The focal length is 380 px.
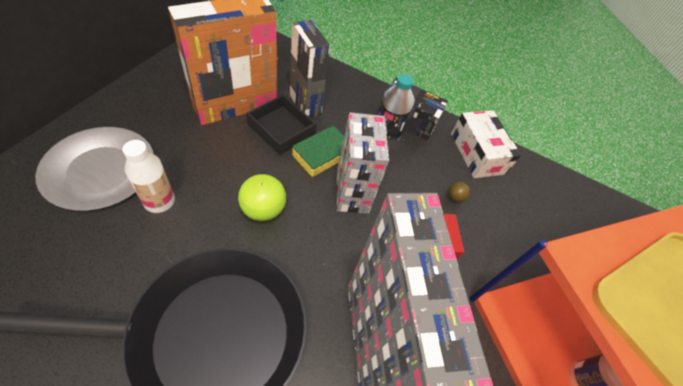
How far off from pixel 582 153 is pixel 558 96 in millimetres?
442

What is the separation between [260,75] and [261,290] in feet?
1.365

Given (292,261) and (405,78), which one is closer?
(292,261)

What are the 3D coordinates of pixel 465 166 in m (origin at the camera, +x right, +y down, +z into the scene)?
(0.267, -0.058, 0.811)

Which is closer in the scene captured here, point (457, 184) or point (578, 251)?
point (578, 251)

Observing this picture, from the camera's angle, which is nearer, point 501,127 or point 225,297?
point 225,297

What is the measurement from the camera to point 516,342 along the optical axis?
0.592m

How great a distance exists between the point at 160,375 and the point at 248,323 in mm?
129

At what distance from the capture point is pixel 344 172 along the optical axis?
0.627 m

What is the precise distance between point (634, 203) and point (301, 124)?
739mm

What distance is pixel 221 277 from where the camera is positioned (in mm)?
598

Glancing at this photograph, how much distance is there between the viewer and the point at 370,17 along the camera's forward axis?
7.983 ft

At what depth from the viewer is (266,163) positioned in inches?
29.19

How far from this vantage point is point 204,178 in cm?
70.3

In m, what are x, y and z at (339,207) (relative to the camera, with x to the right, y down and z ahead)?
(-0.004, 0.027, 0.691)

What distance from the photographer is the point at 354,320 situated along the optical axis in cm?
56.7

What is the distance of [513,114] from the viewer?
2.083 meters

